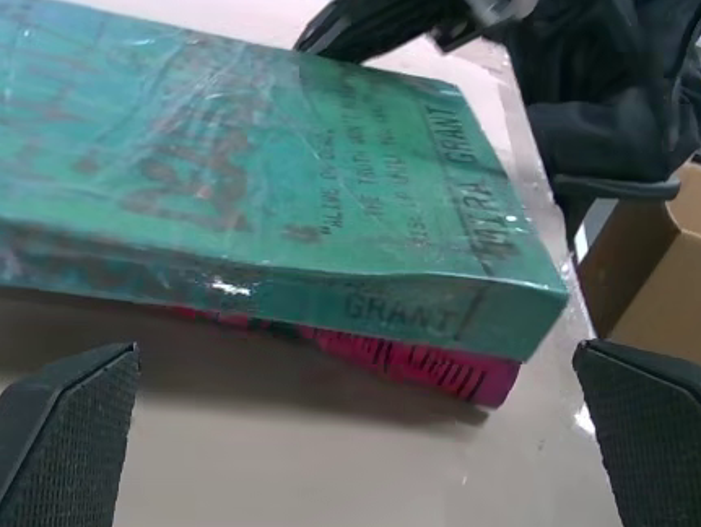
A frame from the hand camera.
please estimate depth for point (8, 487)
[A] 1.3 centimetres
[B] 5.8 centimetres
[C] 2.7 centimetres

[B]

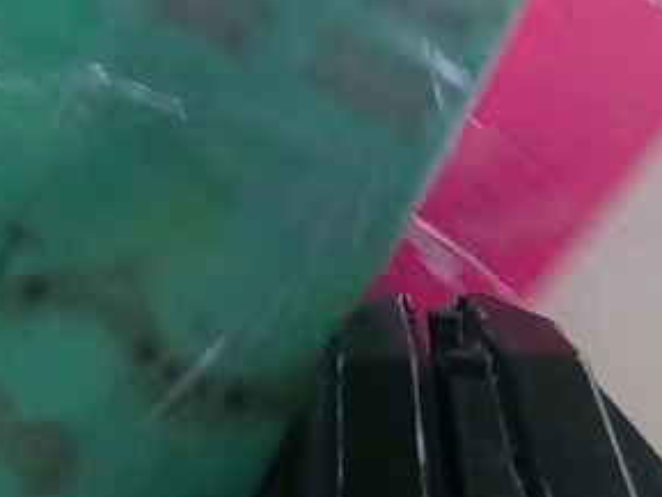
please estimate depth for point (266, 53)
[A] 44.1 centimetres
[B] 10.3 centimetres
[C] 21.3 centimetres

[B]

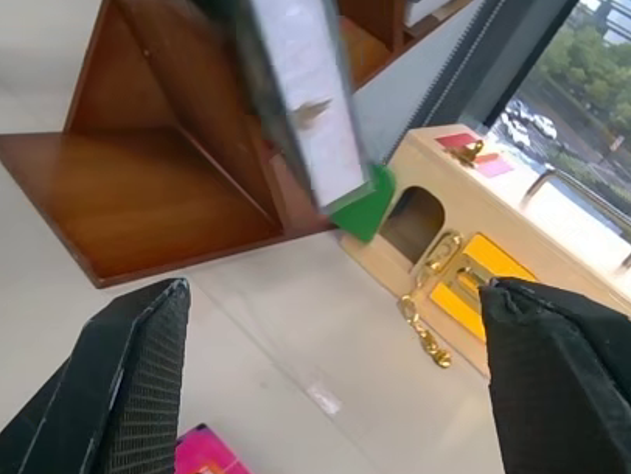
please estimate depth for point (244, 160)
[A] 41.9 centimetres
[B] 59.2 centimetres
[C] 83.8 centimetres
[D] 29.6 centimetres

[A]

